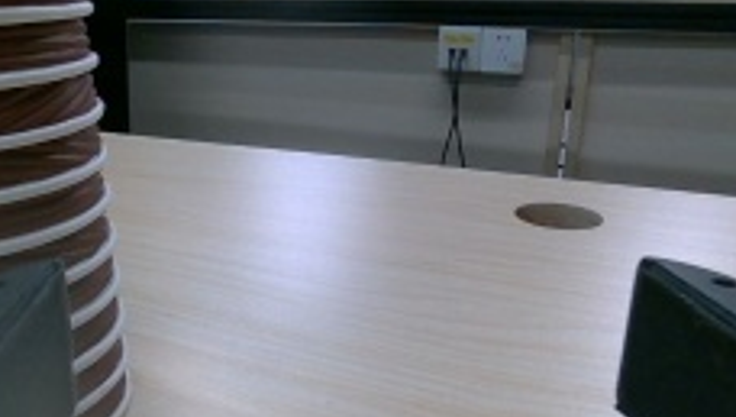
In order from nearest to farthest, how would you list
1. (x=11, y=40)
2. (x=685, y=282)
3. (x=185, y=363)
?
(x=685, y=282), (x=11, y=40), (x=185, y=363)

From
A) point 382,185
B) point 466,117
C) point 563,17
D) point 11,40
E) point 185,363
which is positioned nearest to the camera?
point 11,40

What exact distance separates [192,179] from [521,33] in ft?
3.489

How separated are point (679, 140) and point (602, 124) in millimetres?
139

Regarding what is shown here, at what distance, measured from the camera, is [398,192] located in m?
0.470

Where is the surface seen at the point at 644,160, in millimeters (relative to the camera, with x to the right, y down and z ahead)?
(524, -91, 1425)

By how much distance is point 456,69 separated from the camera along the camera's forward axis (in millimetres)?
1477

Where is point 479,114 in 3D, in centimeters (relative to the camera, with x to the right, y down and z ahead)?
(22.5, -19.2, 150.9)

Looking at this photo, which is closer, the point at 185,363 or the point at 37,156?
the point at 37,156

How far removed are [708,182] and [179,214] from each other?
1.230 meters

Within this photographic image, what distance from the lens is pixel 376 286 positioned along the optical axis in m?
0.327

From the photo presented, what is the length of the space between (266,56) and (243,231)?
1286 millimetres

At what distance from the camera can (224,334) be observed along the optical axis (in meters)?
0.277

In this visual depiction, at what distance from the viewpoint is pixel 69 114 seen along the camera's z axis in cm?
18.1

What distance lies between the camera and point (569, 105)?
57.02 inches

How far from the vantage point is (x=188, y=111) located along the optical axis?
1.718 meters

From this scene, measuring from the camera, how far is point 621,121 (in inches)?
55.94

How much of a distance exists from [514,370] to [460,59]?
1.267 meters

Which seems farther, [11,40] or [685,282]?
[11,40]

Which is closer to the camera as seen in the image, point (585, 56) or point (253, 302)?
point (253, 302)

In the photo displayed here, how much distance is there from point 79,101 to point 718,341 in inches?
6.39

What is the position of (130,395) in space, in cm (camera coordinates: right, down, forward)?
(-8.2, 6.4, 23.1)

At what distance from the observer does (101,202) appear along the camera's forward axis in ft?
0.654
